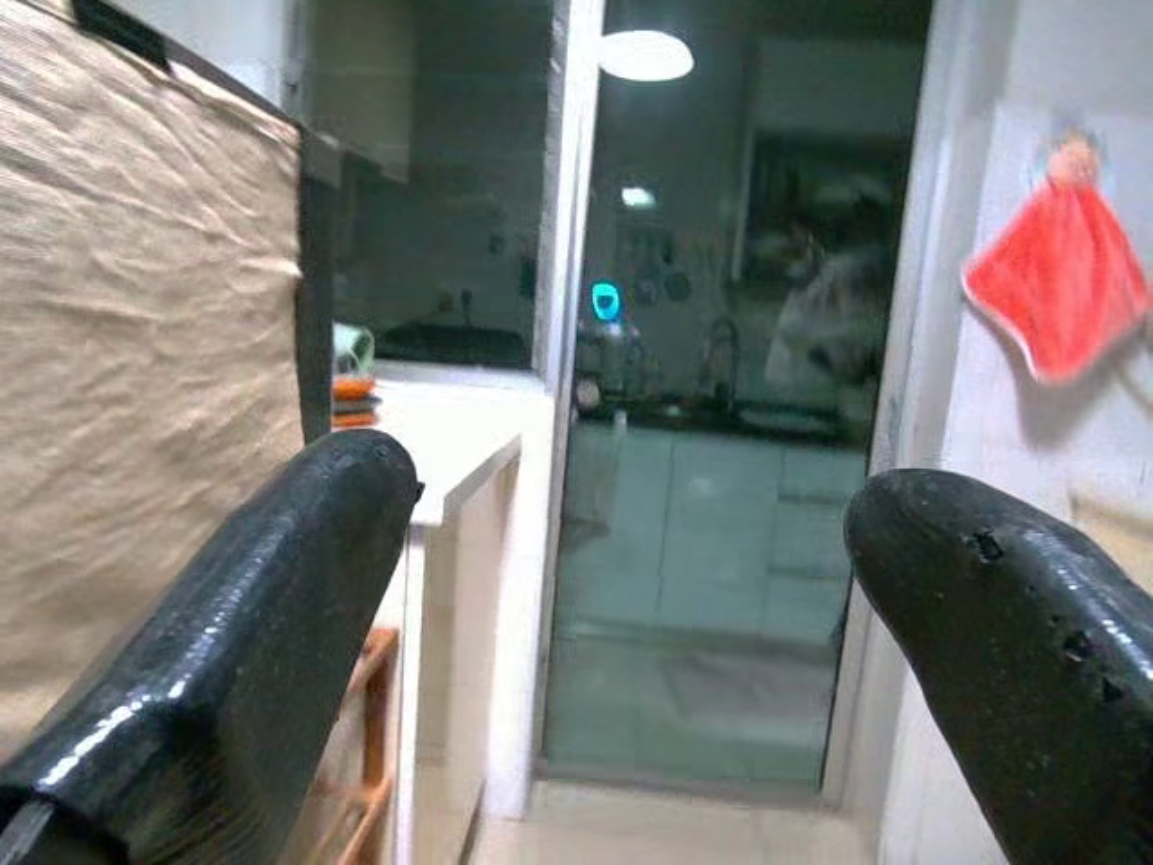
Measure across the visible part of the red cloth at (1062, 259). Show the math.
Real size ≈ 21.5 cm
Opposite edges: (1019, 210), (1127, 333)
Size in the image = √((1127 - 1019)² + (333 - 210)²) = 164 px
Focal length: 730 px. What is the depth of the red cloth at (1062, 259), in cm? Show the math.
Distance = focal length · real size / size in the image = 730 · 21.5 / 164 = 95.7 cm
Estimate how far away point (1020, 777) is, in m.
0.07
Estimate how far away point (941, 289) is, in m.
1.07
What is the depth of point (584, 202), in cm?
113.1
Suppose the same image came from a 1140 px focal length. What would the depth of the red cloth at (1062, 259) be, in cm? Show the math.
Distance = focal length · real size / size in the image = 1140 · 21.5 / 164 = 149.5 cm
